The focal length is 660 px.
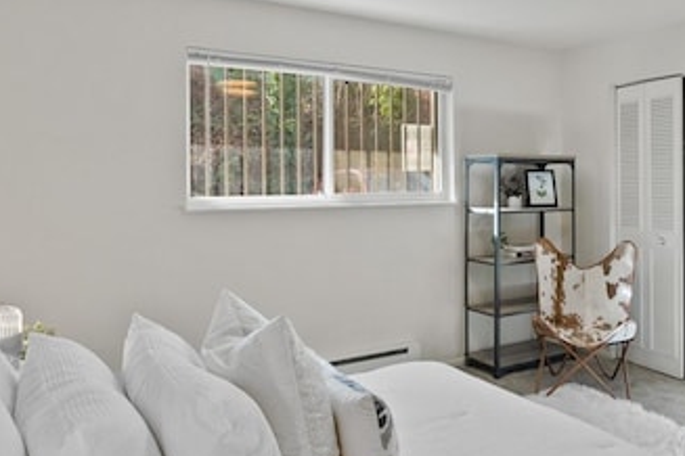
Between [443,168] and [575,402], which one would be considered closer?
[575,402]

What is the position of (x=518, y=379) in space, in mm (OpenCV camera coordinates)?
(1229, 1046, 4582)

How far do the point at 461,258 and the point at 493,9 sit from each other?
6.09ft

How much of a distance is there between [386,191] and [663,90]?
6.92ft

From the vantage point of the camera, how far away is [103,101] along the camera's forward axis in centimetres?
368

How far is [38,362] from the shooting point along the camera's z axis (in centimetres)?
179

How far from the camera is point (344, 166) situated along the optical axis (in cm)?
452

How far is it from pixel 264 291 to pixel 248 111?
1099 millimetres

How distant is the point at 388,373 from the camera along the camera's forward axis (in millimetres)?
2884

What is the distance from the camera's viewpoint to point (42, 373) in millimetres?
1732

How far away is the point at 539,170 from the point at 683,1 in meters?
1.73

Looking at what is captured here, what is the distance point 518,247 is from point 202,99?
8.39 feet

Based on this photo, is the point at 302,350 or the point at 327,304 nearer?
the point at 302,350

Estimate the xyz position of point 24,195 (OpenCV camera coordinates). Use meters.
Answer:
(-1.53, -0.18, 3.54)

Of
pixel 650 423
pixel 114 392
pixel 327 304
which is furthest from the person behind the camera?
pixel 327 304

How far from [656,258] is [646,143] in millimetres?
844

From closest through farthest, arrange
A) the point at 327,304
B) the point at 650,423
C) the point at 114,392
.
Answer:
1. the point at 114,392
2. the point at 650,423
3. the point at 327,304

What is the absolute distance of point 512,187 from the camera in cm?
495

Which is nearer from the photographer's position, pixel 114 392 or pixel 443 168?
pixel 114 392

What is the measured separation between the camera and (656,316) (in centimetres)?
459

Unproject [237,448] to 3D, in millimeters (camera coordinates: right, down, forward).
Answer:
(-218, 479, 1572)

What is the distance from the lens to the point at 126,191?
3.77 metres

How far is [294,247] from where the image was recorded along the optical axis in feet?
13.9
